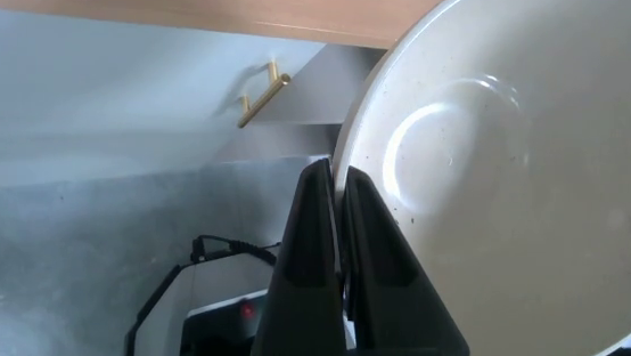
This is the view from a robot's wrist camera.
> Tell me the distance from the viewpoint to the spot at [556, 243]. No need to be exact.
Around 6 in.
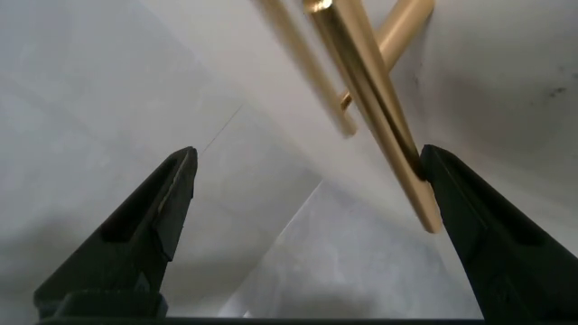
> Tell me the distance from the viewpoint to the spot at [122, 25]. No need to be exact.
Around 17 in.
